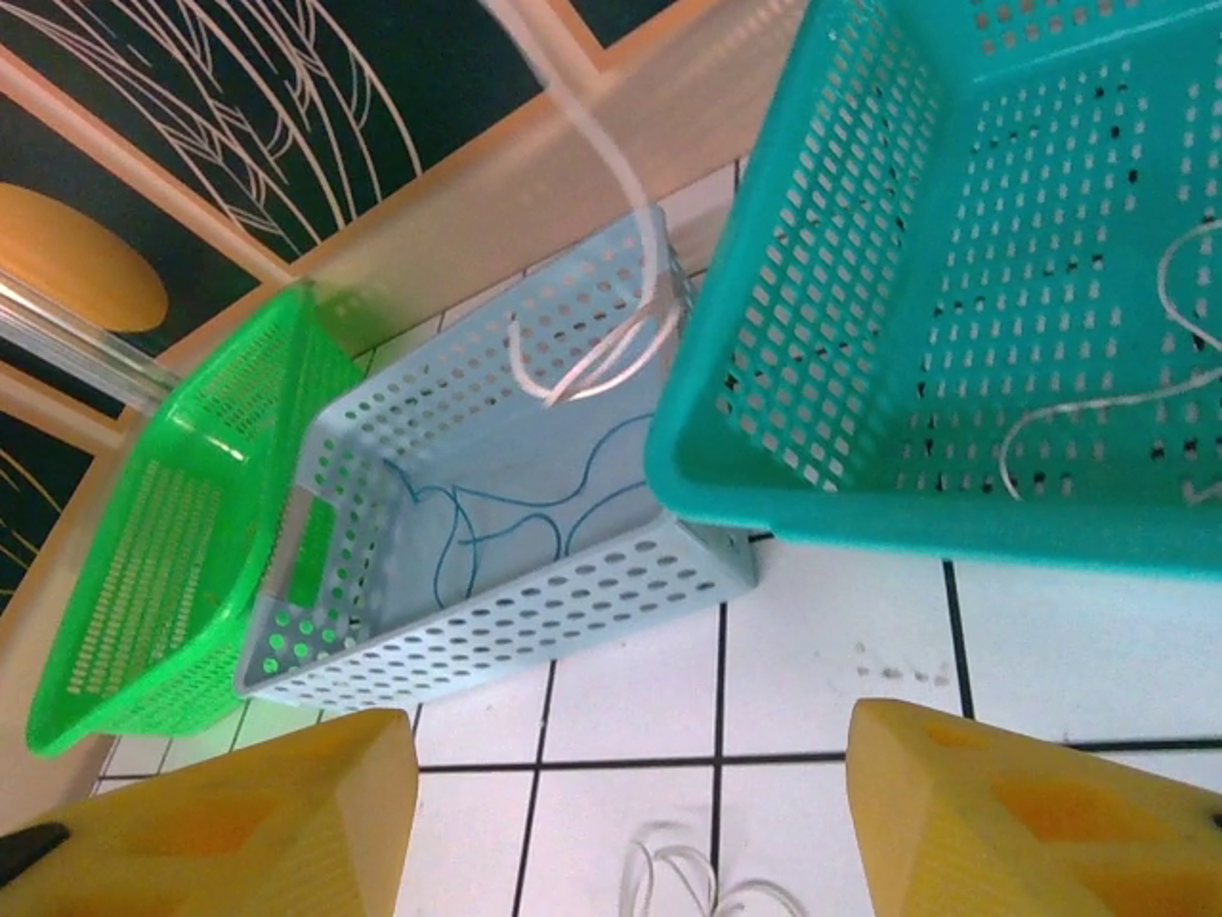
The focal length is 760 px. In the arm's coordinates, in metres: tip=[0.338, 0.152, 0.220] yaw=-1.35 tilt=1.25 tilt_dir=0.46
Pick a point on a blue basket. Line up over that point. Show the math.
Blue basket: pixel (478, 533)
Spot straight below the gripper: below the image
Offset right in the image ≈ -0.247 m
Offset up in the image ≈ 0.250 m
Image right, in the arm's axes = (cos(yaw), sin(yaw)) = (cos(-1.35), sin(-1.35)) = (0.219, -0.976)
Image up, in the arm's axes = (-sin(yaw), cos(yaw)) = (0.976, 0.219)
Move = offset right · image right + offset up · image up = -0.247 · (0.219, -0.976) + 0.250 · (0.976, 0.219) = (0.190, 0.296) m
Target = tip + move = (0.338, 0.152) + (0.190, 0.296) = (0.528, 0.448) m
Length of the move = √(0.190² + 0.296²) = 0.352 m
Lined up to begin with (within 0.02 m)? 0.352 ≥ 0.02, so no
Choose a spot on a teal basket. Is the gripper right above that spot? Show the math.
Teal basket: pixel (978, 172)
Spot straight below the gripper: below the image
Offset right in the image ≈ 0.091 m
Offset up in the image ≈ 0.325 m
Image right, in the arm's axes = (cos(yaw), sin(yaw)) = (cos(-1.35), sin(-1.35)) = (0.219, -0.976)
Image up, in the arm's axes = (-sin(yaw), cos(yaw)) = (0.976, 0.219)
Move = offset right · image right + offset up · image up = 0.091 · (0.219, -0.976) + 0.325 · (0.976, 0.219) = (0.337, -0.018) m
Target = tip + move = (0.338, 0.152) + (0.337, -0.018) = (0.675, 0.134) m
Length of the move = √(0.337² + (-0.018)²) = 0.337 m
Lined up (within 0.02 m)? 0.337 ≥ 0.02, so no
